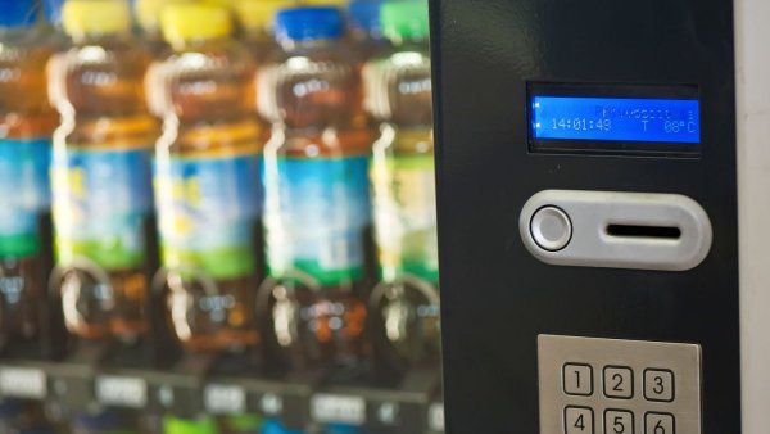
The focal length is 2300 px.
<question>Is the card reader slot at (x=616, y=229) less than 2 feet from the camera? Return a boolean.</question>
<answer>False</answer>
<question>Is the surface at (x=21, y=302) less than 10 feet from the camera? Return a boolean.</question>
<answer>True</answer>
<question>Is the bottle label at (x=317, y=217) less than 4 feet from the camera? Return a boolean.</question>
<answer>False</answer>
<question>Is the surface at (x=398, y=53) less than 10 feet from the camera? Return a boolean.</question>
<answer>True</answer>
